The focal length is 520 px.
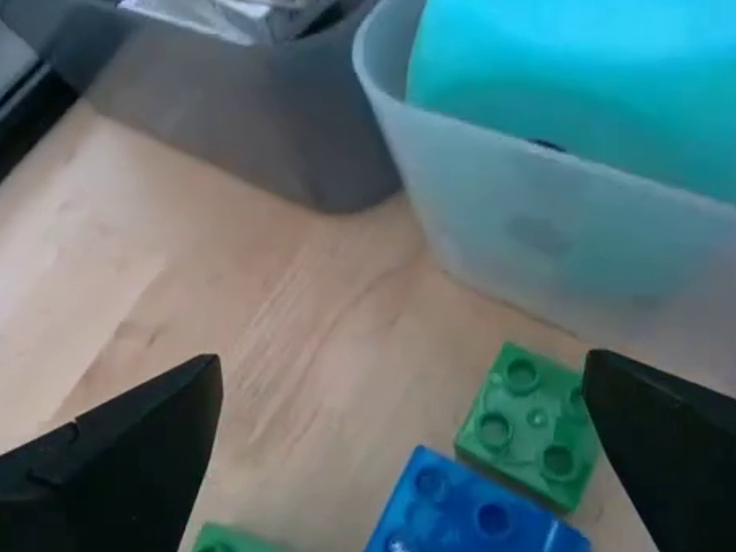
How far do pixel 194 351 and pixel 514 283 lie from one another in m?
0.11

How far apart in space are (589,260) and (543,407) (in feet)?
0.13

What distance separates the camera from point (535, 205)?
0.11 metres

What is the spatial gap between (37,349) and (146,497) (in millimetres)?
150

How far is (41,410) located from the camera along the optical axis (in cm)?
18.0

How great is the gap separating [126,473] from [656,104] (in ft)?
0.35

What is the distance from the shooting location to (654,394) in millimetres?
86

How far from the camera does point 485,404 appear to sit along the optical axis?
0.13 m

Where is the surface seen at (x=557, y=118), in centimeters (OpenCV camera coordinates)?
(3.8, -3.2, 10.7)

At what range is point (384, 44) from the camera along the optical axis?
121mm

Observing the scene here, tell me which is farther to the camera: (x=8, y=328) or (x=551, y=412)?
(x=8, y=328)

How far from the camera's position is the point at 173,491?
83 millimetres

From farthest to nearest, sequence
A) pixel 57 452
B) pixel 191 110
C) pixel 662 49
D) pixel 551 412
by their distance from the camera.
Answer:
pixel 191 110 → pixel 551 412 → pixel 662 49 → pixel 57 452

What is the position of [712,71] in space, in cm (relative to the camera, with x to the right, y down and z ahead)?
(6.0, -3.6, 9.2)

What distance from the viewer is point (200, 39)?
0.14 metres

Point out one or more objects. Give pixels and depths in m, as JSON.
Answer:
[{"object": "blue brick", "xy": [478, 514], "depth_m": 0.123}]

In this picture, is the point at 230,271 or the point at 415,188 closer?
the point at 415,188

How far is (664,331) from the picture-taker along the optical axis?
5.20 inches
